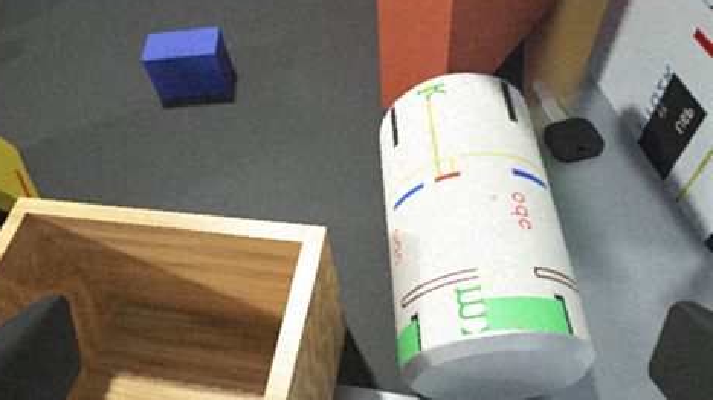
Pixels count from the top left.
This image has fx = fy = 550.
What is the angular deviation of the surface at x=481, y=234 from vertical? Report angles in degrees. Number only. 85
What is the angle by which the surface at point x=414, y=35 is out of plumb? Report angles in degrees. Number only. 0
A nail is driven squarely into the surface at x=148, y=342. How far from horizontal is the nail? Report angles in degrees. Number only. 90
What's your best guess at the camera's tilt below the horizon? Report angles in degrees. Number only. 53
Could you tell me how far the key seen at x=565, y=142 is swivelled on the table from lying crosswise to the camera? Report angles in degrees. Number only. 76
